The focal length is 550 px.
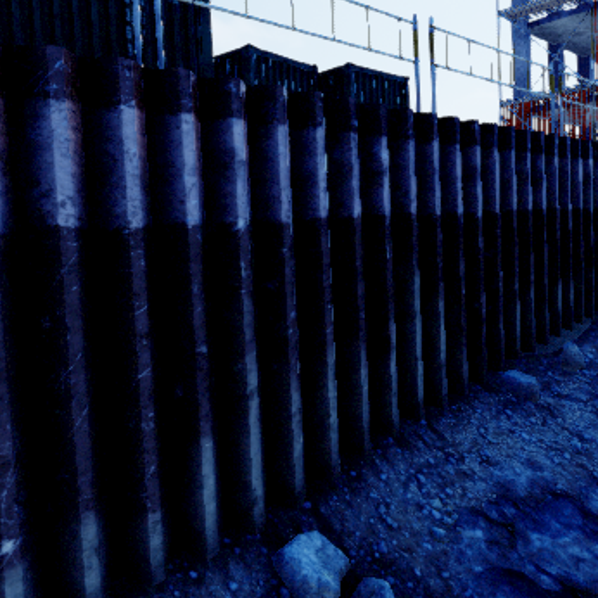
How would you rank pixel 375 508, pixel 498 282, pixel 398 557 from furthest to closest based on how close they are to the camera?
1. pixel 498 282
2. pixel 375 508
3. pixel 398 557

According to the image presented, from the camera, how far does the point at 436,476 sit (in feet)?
19.9

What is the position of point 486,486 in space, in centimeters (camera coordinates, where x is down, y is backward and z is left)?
(197, -609, -200)

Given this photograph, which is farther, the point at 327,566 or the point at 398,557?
the point at 398,557

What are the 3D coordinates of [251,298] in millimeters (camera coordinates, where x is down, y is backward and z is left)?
(-28, -4883, 418)

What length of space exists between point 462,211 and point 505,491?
335 centimetres

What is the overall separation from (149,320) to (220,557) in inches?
83.6

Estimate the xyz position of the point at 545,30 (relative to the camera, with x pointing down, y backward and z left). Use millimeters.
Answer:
(-13096, -25790, -11942)

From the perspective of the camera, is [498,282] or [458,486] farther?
[498,282]

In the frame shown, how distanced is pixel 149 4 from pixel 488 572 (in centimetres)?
833

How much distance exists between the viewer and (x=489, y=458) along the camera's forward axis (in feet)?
21.2

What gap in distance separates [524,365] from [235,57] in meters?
8.53

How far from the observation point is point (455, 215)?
23.2 ft

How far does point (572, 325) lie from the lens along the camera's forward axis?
9.70 metres

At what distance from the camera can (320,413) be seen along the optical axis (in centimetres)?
566

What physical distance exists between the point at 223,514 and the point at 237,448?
0.58 metres

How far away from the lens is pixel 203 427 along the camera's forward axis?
464cm

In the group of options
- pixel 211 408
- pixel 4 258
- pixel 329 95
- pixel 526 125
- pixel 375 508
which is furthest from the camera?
pixel 526 125

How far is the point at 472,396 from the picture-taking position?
7.41m

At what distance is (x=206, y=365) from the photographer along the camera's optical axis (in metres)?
4.62

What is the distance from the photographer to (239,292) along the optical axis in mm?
4812

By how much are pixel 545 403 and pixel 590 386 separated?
2.97 ft

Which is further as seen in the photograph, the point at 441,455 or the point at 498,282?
the point at 498,282
